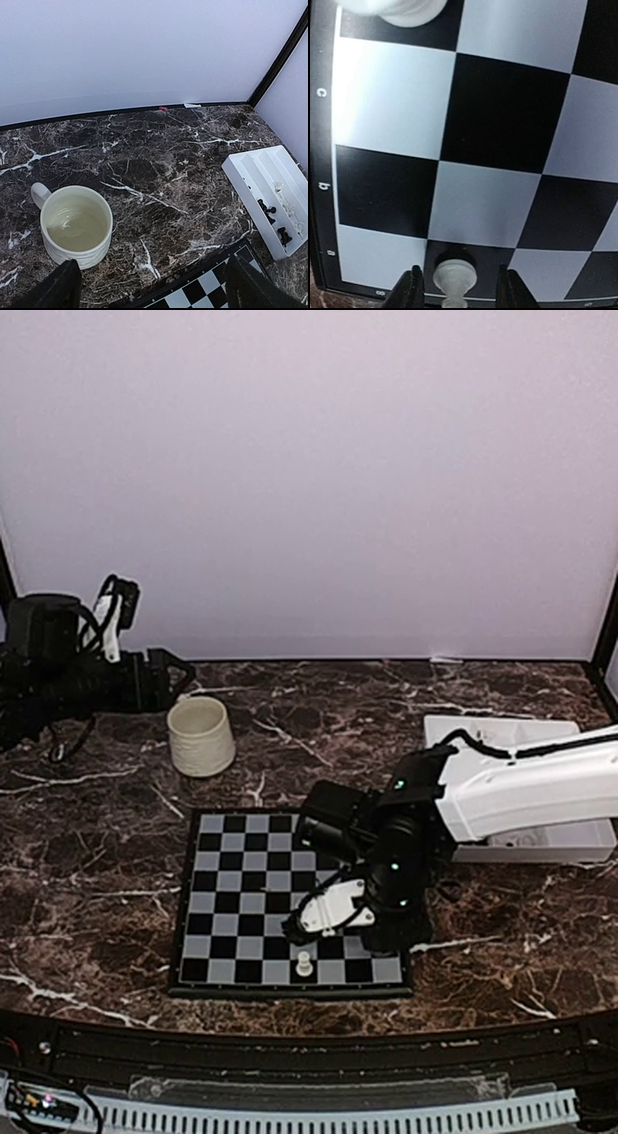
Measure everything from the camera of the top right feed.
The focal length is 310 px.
1. What's the left/right, up/down, in/out move that gets the jaws onto the board at (x=538, y=92)? (Unit: centimetres) Say it as you would aloud.
Right two centimetres / up six centimetres / forward one centimetre
